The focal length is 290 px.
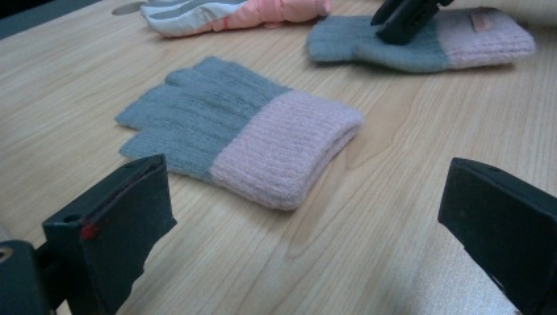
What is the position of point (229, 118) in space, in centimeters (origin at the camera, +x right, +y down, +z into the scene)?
(-3.1, -2.5, 18.2)

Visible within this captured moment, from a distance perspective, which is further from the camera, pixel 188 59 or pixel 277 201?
pixel 188 59

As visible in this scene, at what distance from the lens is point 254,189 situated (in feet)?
0.461

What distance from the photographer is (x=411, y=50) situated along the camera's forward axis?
214 millimetres

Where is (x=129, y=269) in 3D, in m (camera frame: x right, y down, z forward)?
(-0.038, 0.029, 0.073)

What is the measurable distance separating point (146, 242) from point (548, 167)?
0.189m

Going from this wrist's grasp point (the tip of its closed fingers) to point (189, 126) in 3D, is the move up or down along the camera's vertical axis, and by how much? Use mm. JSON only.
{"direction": "up", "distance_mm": 26}

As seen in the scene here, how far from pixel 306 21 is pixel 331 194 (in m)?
0.218

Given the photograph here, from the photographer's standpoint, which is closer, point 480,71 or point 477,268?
point 477,268

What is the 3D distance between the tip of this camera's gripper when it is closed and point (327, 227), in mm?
36

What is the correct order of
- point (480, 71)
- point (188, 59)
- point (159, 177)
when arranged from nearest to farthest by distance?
point (159, 177)
point (480, 71)
point (188, 59)

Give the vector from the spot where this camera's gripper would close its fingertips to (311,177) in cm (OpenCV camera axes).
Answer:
(0.7, 0.4, 3.3)

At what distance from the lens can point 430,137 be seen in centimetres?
16.7

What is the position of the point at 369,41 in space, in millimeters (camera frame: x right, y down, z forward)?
(74, -92, 225)

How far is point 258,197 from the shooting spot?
5.53 inches

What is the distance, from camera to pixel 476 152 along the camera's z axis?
0.156 metres

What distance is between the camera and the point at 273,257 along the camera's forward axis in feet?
0.412

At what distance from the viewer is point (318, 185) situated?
0.151 metres

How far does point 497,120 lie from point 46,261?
0.219 metres

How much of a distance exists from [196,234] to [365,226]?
80 millimetres

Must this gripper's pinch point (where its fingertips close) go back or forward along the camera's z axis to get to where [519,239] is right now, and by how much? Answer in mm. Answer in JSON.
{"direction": "back", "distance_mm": 49}

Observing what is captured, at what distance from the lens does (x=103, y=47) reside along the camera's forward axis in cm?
30.8

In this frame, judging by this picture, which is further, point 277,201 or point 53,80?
point 53,80

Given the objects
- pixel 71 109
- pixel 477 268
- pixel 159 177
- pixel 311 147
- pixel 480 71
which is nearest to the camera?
pixel 159 177

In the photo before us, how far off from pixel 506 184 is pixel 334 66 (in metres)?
0.182

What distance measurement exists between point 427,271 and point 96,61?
33.3cm

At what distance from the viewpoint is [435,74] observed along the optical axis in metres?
0.210
